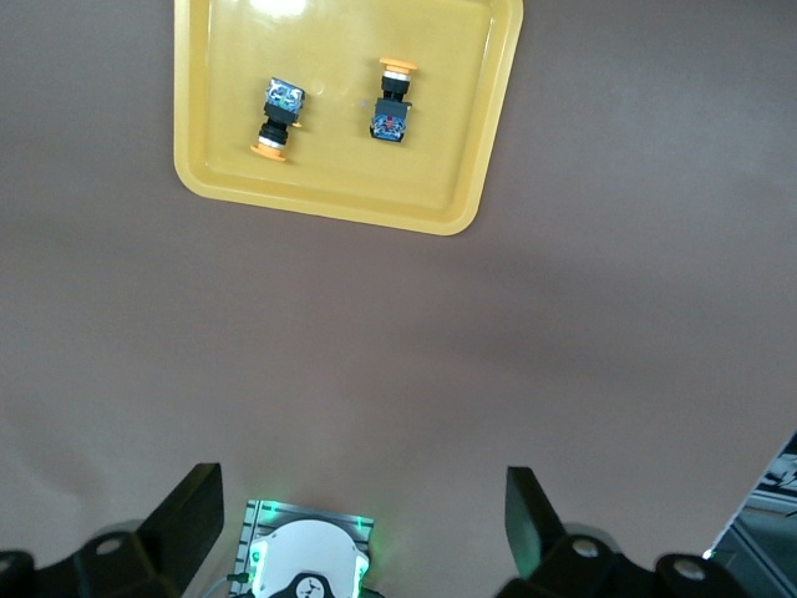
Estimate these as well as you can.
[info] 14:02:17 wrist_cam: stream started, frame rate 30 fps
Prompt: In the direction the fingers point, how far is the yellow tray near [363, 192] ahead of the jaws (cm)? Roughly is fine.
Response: Approx. 42 centimeters

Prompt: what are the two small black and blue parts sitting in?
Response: the yellow tray

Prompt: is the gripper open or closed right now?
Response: it's open

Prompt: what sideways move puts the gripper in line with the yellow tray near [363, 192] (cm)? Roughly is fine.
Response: 3 centimeters to the left

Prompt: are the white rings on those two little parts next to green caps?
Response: no, the caps next to the white rings are orange.

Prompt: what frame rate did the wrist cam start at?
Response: 30 fps

